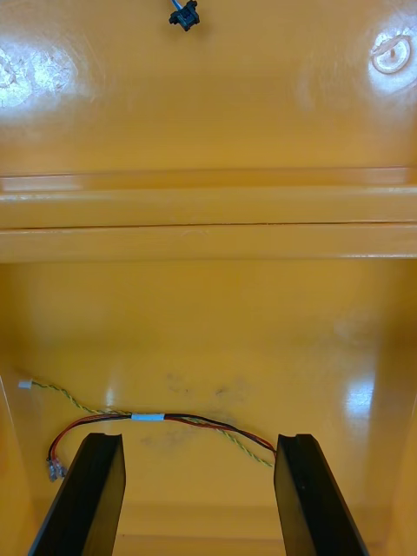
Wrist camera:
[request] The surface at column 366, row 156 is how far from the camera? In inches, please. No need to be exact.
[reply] 7 inches
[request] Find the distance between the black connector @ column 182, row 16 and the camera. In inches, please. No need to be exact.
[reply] 6 inches
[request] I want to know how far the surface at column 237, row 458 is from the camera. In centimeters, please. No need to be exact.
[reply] 26 centimeters
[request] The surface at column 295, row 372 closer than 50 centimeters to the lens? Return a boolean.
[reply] true
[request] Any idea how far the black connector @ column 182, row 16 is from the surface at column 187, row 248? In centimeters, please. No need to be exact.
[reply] 11 centimeters
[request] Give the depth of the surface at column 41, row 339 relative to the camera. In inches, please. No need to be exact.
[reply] 9 inches
